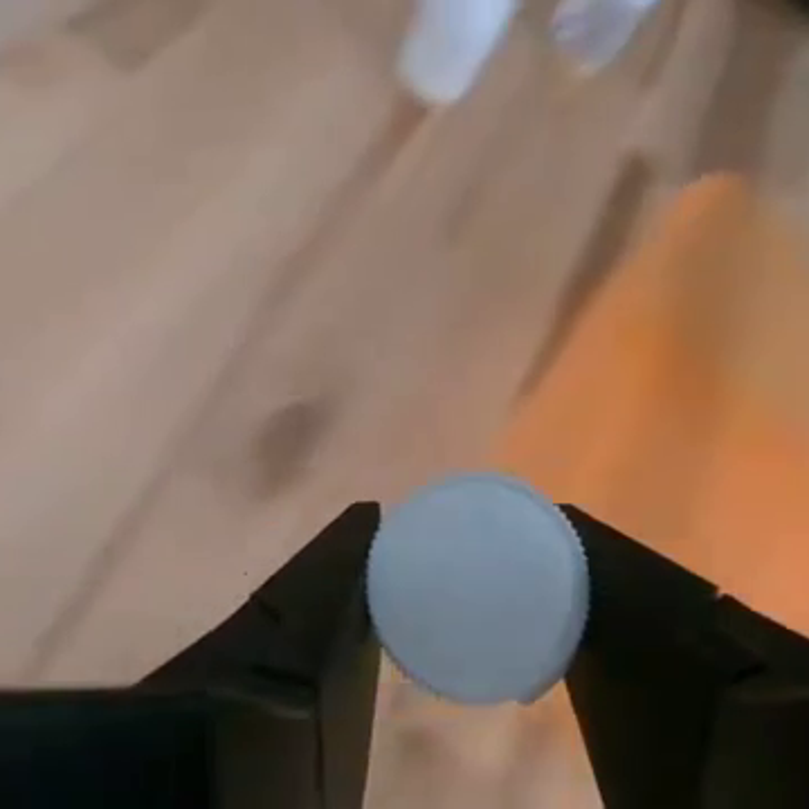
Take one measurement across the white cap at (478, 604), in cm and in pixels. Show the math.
Real size ≈ 2.6 cm
Endpoints: (478, 475), (478, 704)
Apparent size = 704 - 475 = 229 px
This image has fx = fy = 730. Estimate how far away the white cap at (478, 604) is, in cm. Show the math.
Distance = focal length × real size / apparent size = 730 × 2.6 / 229 = 8.3 cm
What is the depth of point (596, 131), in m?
0.345
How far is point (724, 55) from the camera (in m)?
0.410
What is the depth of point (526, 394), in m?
0.277
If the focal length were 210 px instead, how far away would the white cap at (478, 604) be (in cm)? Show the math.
Distance = focal length × real size / apparent size = 210 × 2.6 / 229 = 2.4 cm
